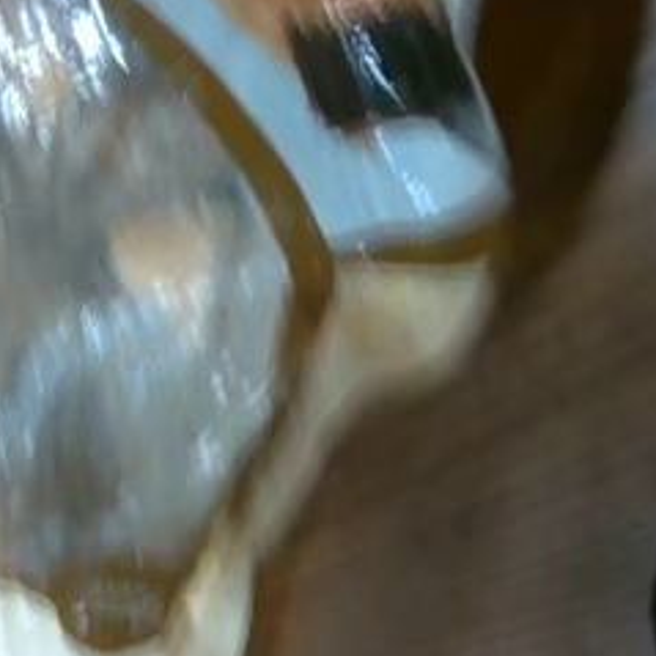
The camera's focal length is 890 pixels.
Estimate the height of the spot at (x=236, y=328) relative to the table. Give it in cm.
Approx. 2.7 centimetres

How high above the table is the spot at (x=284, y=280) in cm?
Approx. 2.8 centimetres

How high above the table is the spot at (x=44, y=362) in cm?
Approx. 2.7 centimetres

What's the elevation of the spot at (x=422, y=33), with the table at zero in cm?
Approx. 2.4 centimetres

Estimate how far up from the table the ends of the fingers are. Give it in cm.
Approx. 3.5 centimetres

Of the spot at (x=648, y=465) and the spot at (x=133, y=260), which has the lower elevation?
The spot at (x=648, y=465)

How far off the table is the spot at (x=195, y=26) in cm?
Approx. 3.0 centimetres

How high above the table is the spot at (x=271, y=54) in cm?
Approx. 2.9 centimetres

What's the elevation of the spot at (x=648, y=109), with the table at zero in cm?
Approx. 0.0 centimetres

